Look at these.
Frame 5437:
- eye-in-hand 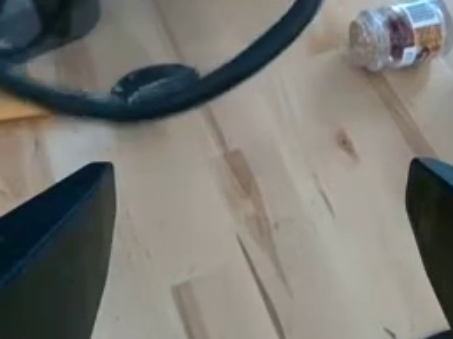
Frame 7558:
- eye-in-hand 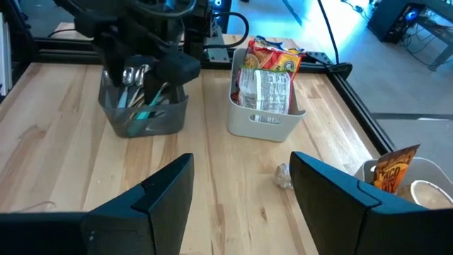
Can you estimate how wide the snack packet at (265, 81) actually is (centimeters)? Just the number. 9.3
